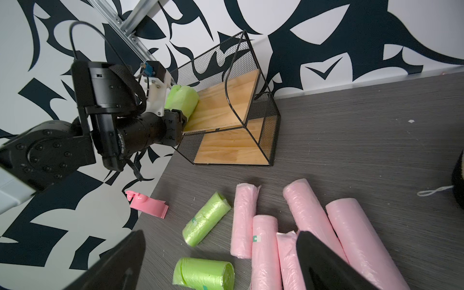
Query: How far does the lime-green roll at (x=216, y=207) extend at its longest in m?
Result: 0.138
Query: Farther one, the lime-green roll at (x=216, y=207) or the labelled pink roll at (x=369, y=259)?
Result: lime-green roll
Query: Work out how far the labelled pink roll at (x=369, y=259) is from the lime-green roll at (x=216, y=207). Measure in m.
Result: 0.280
